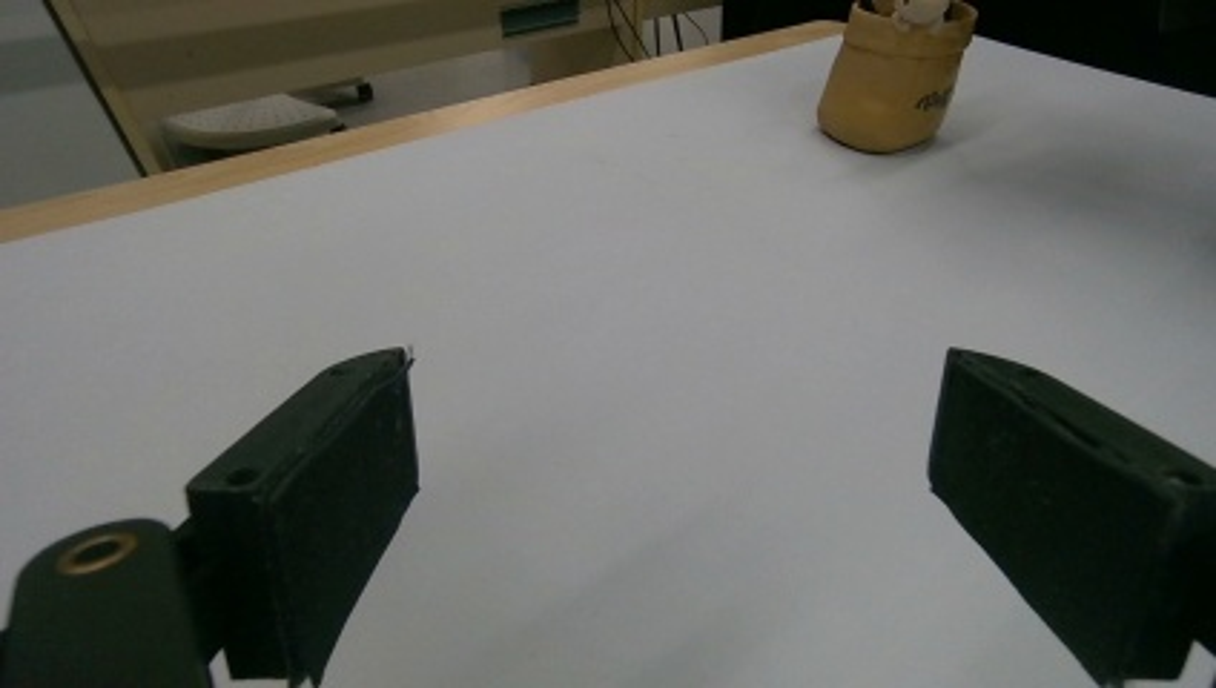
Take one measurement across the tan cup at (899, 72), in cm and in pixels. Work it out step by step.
Actual size ≈ 7.4 cm
Edge pixels: (839, 52), (953, 90)
Size in the image = √((953 − 839)² + (90 − 52)²) = 120 px
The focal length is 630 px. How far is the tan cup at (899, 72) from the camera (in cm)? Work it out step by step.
Distance = focal length × actual size / size in the image = 630 × 7.4 / 120 = 38.9 cm
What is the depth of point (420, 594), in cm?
18.2
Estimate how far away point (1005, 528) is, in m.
0.09
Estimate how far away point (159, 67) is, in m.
1.15
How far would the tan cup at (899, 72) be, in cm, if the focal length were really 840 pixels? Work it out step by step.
Distance = focal length × actual size / size in the image = 840 × 7.4 / 120 = 51.8 cm
